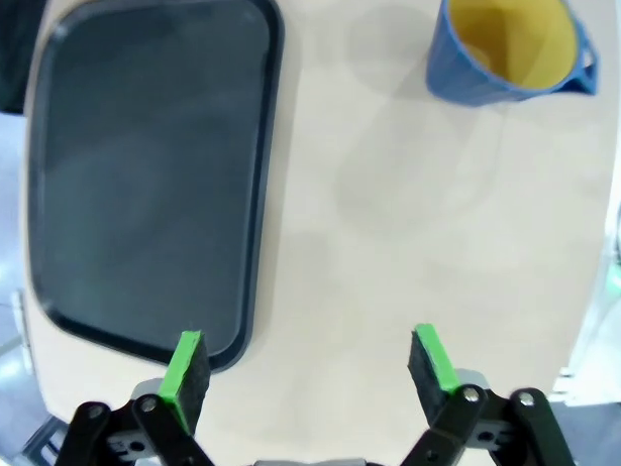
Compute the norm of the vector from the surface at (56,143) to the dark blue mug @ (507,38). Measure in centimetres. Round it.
roughly 40 centimetres
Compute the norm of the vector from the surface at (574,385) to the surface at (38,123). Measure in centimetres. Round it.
roughly 77 centimetres
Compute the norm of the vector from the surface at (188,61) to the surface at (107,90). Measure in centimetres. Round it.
roughly 9 centimetres
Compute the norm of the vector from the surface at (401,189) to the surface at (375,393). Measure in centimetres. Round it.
roughly 18 centimetres
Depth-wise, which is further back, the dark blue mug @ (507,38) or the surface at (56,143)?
the surface at (56,143)
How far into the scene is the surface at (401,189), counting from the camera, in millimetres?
Maybe 271 millimetres.
